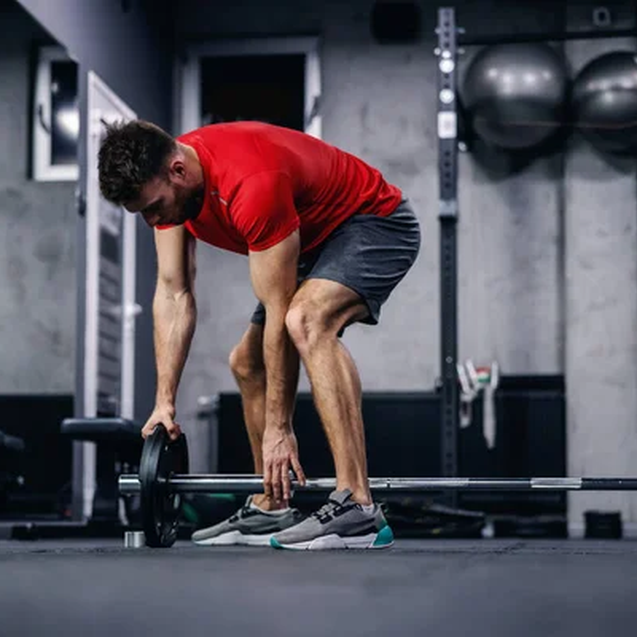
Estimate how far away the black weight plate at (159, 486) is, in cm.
256.2
